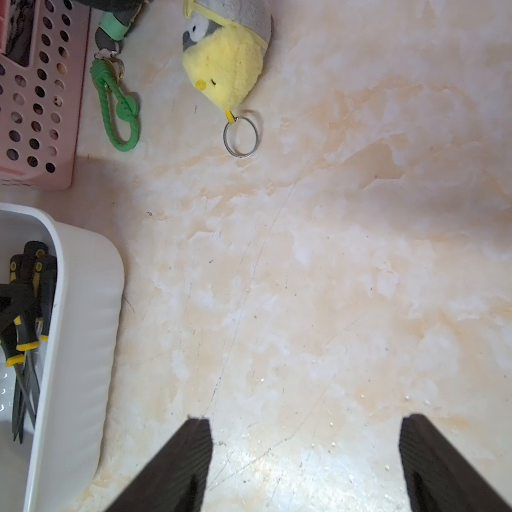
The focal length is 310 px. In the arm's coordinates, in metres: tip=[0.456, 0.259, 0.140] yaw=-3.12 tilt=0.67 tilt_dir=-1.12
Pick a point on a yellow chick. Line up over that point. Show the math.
Yellow chick: at (226, 61)
Where the gripper would land: (358, 371)
Error right in the picture ≈ -0.080 m
Error up in the picture ≈ 0.199 m
Picture right, in the arm's axes = (cos(yaw), sin(yaw)) = (cos(-3.12), sin(-3.12)) = (-1.000, -0.022)
Picture up, in the arm's axes = (-sin(yaw), cos(yaw)) = (0.022, -1.000)
Move = error right × picture right + error up × picture up = -0.080 × (-1.000, -0.022) + 0.199 × (0.022, -1.000) = (0.084, -0.197) m
Target = tip + move = (0.456, 0.259) + (0.084, -0.197) = (0.540, 0.062) m
Distance to move = √(0.084² + (-0.197)²) = 0.214 m
Lined up already (within 0.02 m)? 0.214 ≥ 0.02, so no
